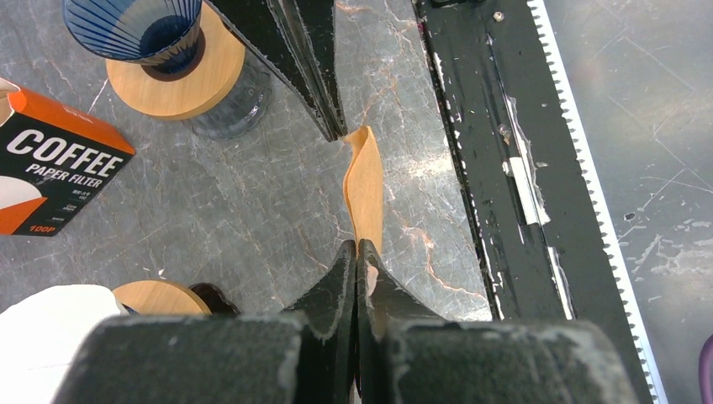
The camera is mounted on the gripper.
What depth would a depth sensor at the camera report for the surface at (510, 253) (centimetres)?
36.0 cm
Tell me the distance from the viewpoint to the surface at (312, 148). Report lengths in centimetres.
39.4 cm
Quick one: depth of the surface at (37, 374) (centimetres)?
23.4 cm
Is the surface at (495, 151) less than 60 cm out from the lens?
yes
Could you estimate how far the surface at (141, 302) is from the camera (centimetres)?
28.9 cm
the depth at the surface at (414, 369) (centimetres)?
3.1 cm
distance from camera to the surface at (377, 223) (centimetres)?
17.9 cm
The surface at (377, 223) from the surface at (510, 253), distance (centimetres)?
23.2 cm
